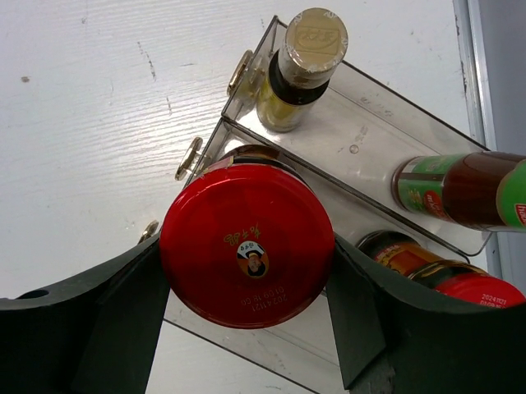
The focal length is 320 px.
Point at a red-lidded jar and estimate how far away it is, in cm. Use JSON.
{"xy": [393, 249], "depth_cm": 25.5}
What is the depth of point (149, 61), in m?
0.283
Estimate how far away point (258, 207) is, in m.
0.115
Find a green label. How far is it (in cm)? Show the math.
Pixel: (512, 188)
Edge pixels: (510, 171), (510, 226)
Size in pixels = 226 - 171 = 55 px
Physical size ≈ 2.9 cm
Depth = focal length · physical size / size in pixels = 320 · 2.9 / 55 = 16.9 cm
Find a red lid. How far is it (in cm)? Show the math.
Pixel: (247, 235)
Edge pixels: (160, 245), (334, 245)
Size in pixels = 334 - 160 = 174 px
Physical size ≈ 6.5 cm
Depth = focal length · physical size / size in pixels = 320 · 6.5 / 174 = 12.0 cm
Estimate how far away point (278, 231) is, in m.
0.118
